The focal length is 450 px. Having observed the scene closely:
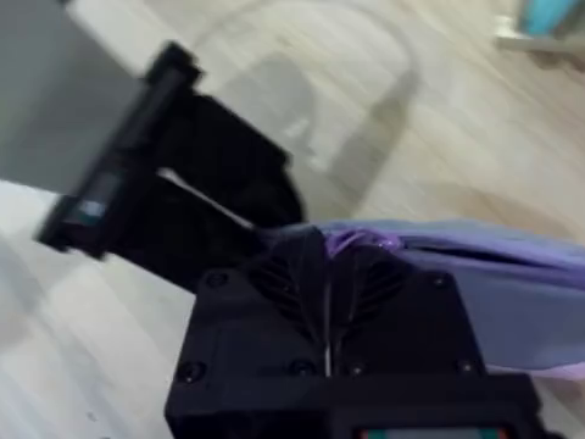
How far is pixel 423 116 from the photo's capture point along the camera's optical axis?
0.319m

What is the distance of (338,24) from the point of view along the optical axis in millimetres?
347

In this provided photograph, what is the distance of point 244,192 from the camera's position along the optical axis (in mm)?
231

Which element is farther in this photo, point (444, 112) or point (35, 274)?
point (35, 274)

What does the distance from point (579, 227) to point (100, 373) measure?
362 mm

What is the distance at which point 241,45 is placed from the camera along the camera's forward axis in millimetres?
367

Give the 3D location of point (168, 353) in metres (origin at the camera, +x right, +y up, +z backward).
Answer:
(-0.092, -0.100, -0.344)

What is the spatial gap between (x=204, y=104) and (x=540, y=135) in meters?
0.228

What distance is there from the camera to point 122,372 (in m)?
0.351

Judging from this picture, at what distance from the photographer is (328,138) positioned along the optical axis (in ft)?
1.101

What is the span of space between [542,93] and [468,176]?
78mm

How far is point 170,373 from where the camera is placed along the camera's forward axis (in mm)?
341

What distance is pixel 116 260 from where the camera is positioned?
1.204 feet

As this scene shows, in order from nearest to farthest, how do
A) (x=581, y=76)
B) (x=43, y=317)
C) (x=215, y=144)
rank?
(x=215, y=144) → (x=581, y=76) → (x=43, y=317)

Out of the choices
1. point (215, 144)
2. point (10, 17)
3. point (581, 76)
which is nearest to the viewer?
point (10, 17)

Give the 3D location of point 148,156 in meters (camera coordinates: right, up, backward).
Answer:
(-0.062, 0.027, -0.196)

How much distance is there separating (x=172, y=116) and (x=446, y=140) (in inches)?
7.77

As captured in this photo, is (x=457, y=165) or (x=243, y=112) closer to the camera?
(x=457, y=165)

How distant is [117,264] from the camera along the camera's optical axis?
36.6 cm

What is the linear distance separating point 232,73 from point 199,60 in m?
0.033

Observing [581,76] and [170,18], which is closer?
[581,76]

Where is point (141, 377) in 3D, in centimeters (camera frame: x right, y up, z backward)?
(-11.3, -11.9, -34.6)

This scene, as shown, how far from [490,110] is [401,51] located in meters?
0.080
